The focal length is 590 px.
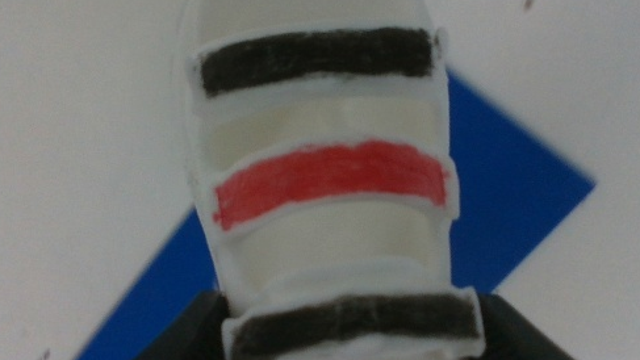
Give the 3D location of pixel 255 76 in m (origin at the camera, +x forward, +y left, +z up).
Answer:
(0.096, 0.010, 0.017)

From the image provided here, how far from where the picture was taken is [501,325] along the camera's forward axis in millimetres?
102

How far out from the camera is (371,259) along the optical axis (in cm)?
9.1

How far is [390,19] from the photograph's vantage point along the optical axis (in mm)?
99

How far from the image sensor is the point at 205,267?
20.3cm

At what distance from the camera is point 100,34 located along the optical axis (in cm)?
19.2

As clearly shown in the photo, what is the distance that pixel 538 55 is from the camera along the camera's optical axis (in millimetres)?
178

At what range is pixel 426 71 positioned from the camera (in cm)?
10.2

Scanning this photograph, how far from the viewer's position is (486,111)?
183 millimetres

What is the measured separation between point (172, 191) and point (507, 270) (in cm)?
11.3

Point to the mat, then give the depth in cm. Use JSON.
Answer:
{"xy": [509, 206], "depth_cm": 18.7}

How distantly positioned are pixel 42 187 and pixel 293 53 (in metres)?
0.143

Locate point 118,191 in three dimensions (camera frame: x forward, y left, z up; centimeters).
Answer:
(20.1, 6.9, -0.4)

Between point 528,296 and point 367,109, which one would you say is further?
point 528,296

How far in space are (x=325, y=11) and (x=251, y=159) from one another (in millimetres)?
27

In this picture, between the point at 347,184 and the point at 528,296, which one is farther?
the point at 528,296

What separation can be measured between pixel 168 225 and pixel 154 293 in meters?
0.026

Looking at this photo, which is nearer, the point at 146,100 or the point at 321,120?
the point at 321,120
